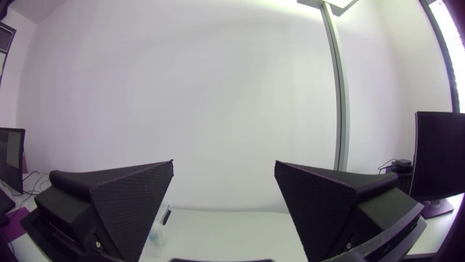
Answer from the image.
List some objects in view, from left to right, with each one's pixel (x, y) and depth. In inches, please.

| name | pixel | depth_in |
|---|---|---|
| clear plastic object | [155, 239] | 18.7 |
| grey metal lamp pole | [328, 10] | 23.8 |

